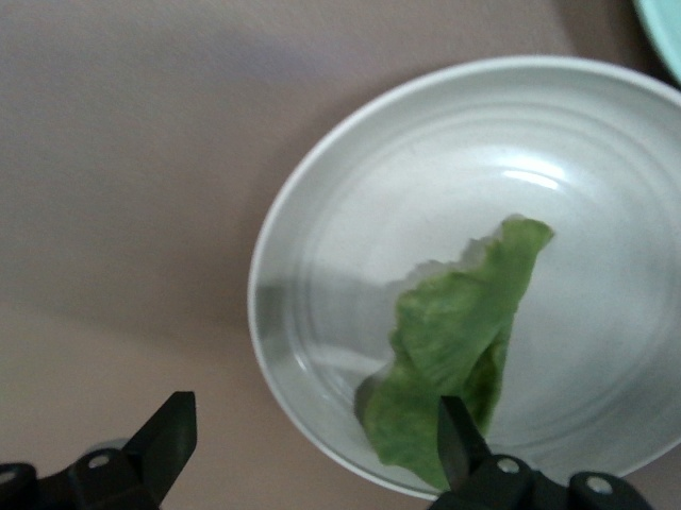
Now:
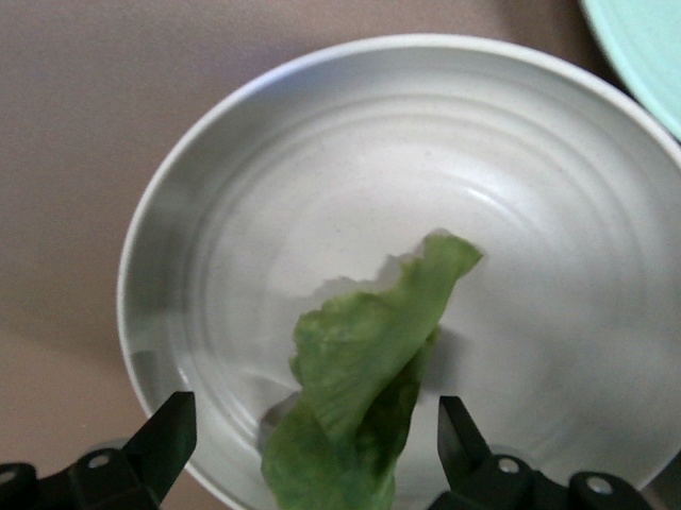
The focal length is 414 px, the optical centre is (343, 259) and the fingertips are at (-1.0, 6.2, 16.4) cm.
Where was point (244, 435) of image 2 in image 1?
[343, 403]
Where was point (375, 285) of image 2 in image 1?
[460, 265]
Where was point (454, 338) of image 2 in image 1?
[533, 306]
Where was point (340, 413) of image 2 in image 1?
[448, 371]
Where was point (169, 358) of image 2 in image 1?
[283, 339]
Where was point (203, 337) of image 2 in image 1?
[308, 320]
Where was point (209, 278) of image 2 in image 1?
[314, 269]
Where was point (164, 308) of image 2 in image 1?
[279, 297]
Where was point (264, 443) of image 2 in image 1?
[362, 409]
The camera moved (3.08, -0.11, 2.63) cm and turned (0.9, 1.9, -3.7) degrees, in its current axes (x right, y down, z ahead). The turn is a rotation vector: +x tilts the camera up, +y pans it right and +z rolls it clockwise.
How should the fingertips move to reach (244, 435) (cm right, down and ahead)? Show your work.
Same point in image 1: (343, 403)
Lens distortion: small
Corrected for the turn = (343, 403) rotated by (-0.9, -1.9, 3.7) degrees = (320, 410)
Disparity in x = 320 - 244 = 76 px
Pixels from centre = 320 - 343 = -23 px
Depth = (focal length · move right - pixels from centre · move ahead) / disparity = (414 · 3.08 - (-23) · 2.63) / 76 = (1275.12 - (-60.49)) / 76 = 1335.61 / 76 = 17.6 cm
Right of the camera = (x - centre x) · depth / focal length = (244 - 343) · 17.6 / 414 = -4.2 cm
Down from the camera = (y - centre y) · depth / focal length = (435 - 259) · 17.6 / 414 = 7.5 cm
Offset = (right, down, depth) - fingertips = (-4.2, 7.5, 17.6) - (-1.0, 6.2, 16.4) = (-3.2, 1.3, 1.2) cm
Between the fingers? maybe
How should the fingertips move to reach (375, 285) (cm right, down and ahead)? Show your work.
Same point in image 1: (460, 265)
Lens distortion: small
Corrected for the turn = (460, 265) rotated by (-0.9, -1.9, 3.7) degrees = (445, 278)
Disparity in x = 445 - 375 = 70 px
Pixels from centre = 445 - 343 = 102 px
Depth = (focal length · move right - pixels from centre · move ahead) / disparity = (414 · 3.08 - 102 · 2.63) / 70 = (1275.12 - 268.26) / 70 = 1006.86 / 70 = 14.4 cm
Right of the camera = (x - centre x) · depth / focal length = (375 - 343) · 14.4 / 414 = 1.1 cm
Down from the camera = (y - centre y) · depth / focal length = (285 - 259) · 14.4 / 414 = 0.9 cm
Offset = (right, down, depth) - fingertips = (1.1, 0.9, 14.4) - (-1.0, 6.2, 16.4) = (2.1, -5.3, -2.0) cm
Between the fingers? no
